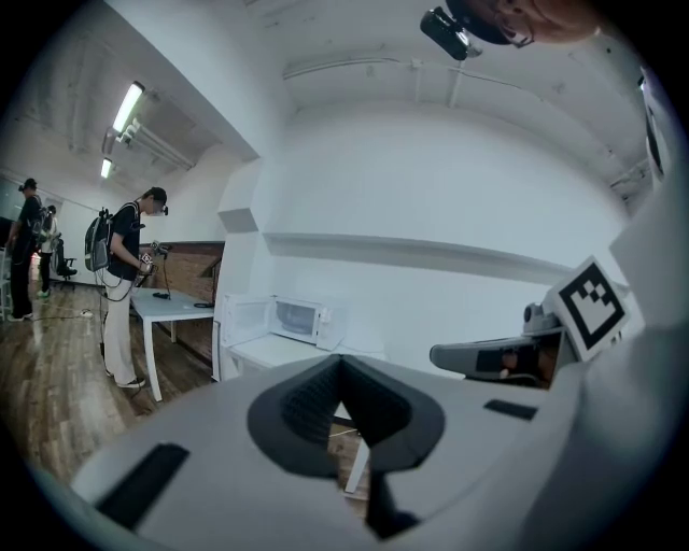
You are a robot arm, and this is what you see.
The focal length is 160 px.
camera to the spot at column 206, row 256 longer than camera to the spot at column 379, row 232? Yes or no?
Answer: Yes
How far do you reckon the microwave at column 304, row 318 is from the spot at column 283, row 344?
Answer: 10.0 inches
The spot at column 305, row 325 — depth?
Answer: 41.0 inches
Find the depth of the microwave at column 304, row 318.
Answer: 41.5 inches
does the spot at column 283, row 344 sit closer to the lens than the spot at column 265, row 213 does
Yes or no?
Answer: Yes
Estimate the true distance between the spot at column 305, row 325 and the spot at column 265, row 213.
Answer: 37.4 inches
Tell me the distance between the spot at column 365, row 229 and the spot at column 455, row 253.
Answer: 27.8 inches
